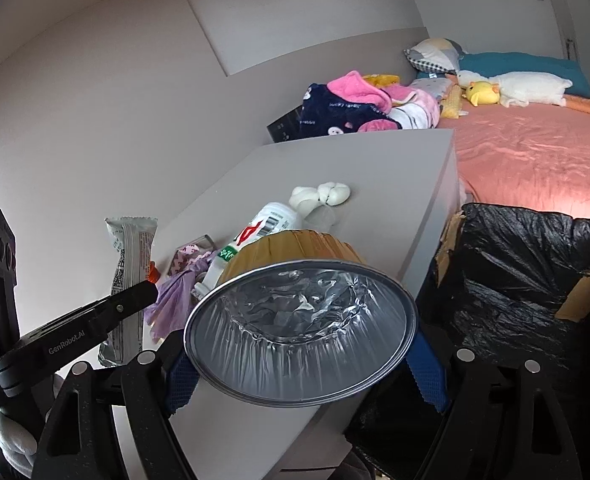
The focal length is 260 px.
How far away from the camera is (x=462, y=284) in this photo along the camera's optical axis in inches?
15.20

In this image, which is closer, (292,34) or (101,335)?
(101,335)

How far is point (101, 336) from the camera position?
104 mm

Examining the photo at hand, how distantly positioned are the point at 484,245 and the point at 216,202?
489mm

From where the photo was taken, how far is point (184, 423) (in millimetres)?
168

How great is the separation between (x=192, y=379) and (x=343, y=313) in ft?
0.237

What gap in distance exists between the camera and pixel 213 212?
0.459 meters

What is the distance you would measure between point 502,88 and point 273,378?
1606mm

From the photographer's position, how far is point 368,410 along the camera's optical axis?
0.660 feet

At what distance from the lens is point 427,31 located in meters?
1.717

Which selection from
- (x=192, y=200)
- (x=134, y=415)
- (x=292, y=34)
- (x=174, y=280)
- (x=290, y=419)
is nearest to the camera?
(x=134, y=415)

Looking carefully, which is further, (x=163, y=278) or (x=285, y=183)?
(x=285, y=183)

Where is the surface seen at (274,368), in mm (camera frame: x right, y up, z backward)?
(-10, -60, -111)

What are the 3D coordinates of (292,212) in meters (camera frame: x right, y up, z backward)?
(-0.003, 0.030, -0.283)

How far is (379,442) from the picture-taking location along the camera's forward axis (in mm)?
175

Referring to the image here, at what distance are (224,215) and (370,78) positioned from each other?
723 mm

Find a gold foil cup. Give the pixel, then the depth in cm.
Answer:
(302, 332), 11.8 cm

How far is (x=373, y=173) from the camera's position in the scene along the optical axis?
1.087 ft
